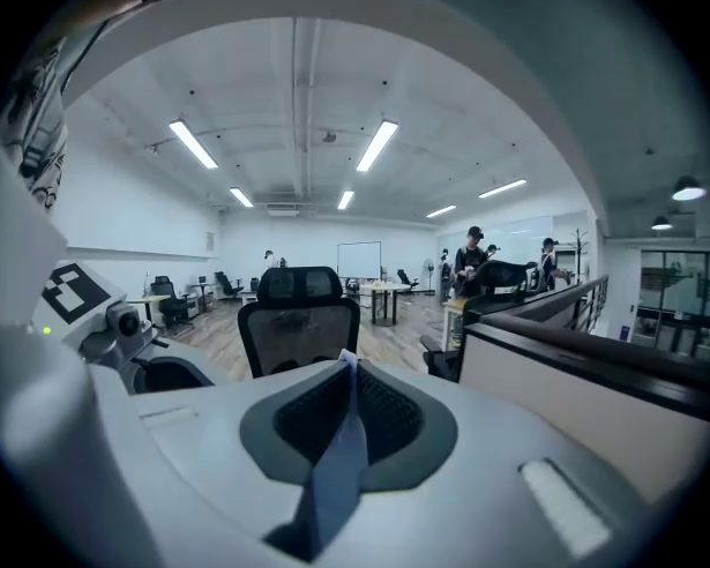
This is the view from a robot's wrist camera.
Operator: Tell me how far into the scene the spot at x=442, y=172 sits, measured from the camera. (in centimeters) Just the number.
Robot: 379.8
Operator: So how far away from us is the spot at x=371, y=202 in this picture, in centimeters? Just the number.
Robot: 578.7
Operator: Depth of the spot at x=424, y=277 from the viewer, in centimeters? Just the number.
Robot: 610.8
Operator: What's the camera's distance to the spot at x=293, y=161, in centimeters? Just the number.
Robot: 311.9
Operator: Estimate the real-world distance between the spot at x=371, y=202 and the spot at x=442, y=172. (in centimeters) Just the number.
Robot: 263.9
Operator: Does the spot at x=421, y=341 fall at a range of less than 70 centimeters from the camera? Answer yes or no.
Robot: No
